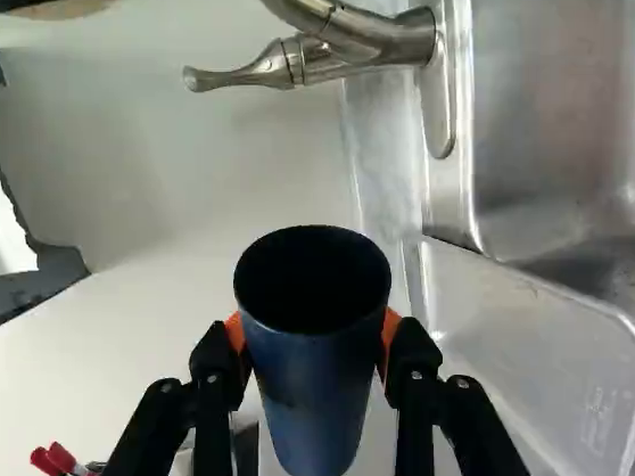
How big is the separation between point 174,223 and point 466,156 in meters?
0.407

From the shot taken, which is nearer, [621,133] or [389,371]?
[389,371]

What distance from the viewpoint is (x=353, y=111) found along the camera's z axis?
41.1 centimetres

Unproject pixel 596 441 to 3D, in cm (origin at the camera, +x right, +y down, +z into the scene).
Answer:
(22.7, 16.4, 20.4)

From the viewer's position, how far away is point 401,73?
15.80 inches

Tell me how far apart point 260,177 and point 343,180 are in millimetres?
132

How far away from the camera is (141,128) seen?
0.386 meters

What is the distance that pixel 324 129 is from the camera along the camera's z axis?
0.431 metres

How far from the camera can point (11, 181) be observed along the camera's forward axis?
1.224ft

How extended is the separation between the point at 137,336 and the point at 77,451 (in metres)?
0.294

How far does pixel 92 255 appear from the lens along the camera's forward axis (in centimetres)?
41.1

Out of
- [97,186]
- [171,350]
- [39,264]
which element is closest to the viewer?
[39,264]

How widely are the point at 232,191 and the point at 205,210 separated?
0.168ft

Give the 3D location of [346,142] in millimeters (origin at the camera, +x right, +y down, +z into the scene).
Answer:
(44, -143, 429)

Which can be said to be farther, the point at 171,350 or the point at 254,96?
the point at 171,350

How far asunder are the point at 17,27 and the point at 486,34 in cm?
55.5

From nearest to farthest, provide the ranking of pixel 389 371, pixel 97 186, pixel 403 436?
1. pixel 403 436
2. pixel 389 371
3. pixel 97 186

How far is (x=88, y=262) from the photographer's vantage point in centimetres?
41.2

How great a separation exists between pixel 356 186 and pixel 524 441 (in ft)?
1.228

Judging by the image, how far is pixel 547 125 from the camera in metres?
0.305

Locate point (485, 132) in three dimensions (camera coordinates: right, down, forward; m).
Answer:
(0.181, -0.113, 0.306)

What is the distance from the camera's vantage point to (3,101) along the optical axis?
13.89 inches

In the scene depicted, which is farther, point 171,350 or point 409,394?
point 171,350
